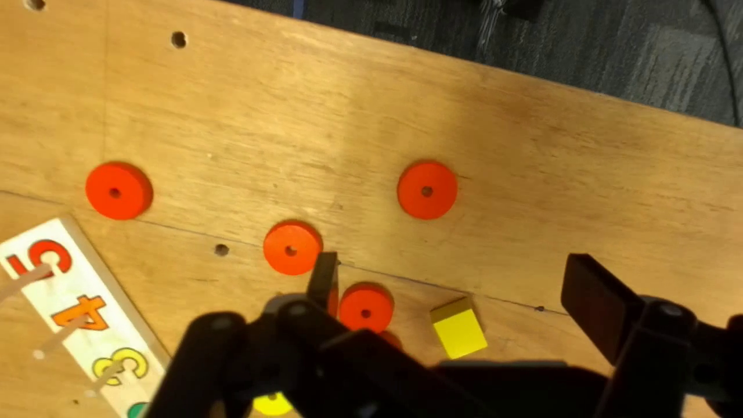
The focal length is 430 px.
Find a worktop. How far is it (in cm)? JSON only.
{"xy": [348, 121], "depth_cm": 25.5}
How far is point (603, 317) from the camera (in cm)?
13.4
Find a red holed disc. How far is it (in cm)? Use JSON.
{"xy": [366, 305], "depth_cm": 28.4}
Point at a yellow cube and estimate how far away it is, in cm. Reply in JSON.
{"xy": [459, 330], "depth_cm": 28.2}
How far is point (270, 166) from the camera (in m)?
0.264
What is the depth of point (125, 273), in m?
0.289
